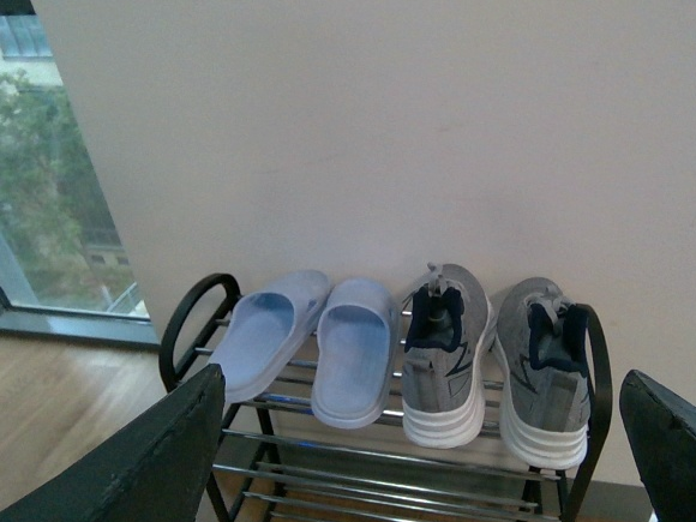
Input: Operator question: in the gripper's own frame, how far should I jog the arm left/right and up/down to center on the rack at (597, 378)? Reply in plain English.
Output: Move the gripper 19 cm right and 24 cm down.
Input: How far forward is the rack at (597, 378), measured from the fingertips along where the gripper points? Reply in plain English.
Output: Approx. 27 cm.
